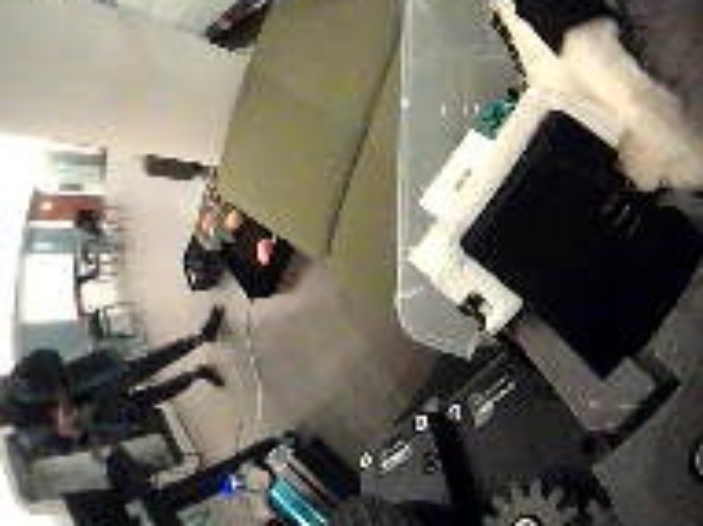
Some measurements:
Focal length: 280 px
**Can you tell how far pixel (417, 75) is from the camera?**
Looks like 0.28 m.

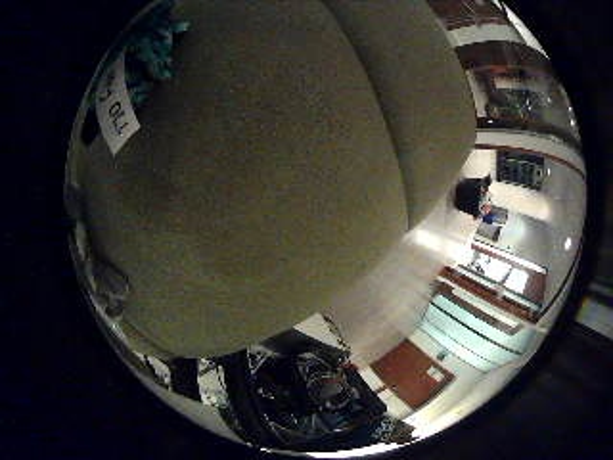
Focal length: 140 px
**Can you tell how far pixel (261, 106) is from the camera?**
Looks like 0.09 m.

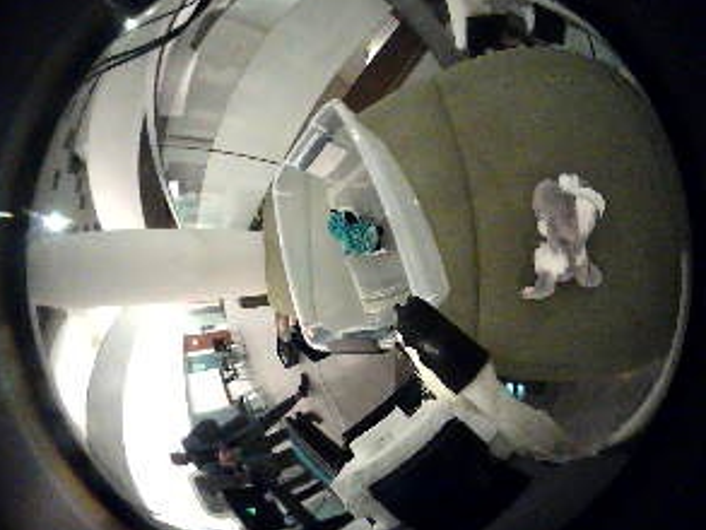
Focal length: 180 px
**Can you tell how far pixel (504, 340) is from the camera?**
Looks like 0.26 m.

